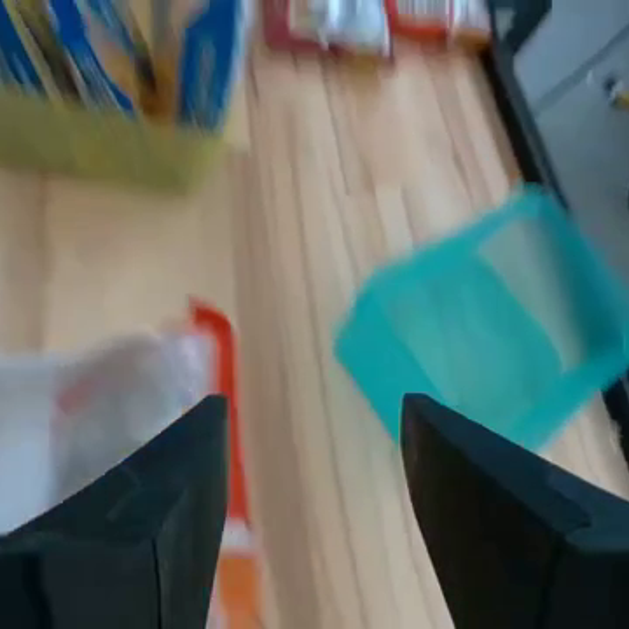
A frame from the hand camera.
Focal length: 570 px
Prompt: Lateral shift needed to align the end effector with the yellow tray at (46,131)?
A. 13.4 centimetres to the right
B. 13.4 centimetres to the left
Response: B

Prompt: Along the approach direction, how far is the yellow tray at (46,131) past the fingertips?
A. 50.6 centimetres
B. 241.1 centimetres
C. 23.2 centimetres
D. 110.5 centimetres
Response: C

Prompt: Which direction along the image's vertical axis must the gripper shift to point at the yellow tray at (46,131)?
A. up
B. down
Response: A

